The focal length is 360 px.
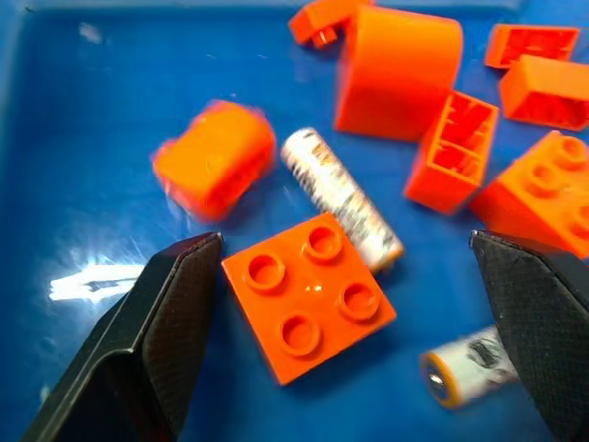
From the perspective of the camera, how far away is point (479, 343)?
0.302 ft

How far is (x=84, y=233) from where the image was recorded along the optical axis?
0.103 metres

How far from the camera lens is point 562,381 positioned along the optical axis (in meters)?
0.065

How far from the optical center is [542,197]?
0.333 feet

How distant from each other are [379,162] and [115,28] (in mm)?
113

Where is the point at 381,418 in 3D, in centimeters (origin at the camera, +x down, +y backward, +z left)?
(4.9, -9.0, -2.2)

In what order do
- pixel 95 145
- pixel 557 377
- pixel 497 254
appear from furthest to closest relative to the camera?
pixel 95 145 > pixel 497 254 > pixel 557 377

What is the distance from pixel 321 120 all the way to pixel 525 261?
8.1 cm

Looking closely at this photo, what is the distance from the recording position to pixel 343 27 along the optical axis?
145 millimetres

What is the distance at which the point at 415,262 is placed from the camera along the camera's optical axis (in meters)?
0.111

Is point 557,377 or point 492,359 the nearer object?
point 557,377

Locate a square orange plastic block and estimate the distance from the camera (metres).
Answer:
(307, 295), 0.087 metres

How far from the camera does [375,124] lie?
0.412 feet

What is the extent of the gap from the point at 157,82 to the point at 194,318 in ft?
0.309

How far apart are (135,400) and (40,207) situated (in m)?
0.072

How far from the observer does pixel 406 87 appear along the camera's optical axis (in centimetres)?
11.1

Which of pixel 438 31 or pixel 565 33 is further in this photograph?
pixel 565 33

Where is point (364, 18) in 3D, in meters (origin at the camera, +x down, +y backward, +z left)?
(-0.058, -0.104, -0.021)
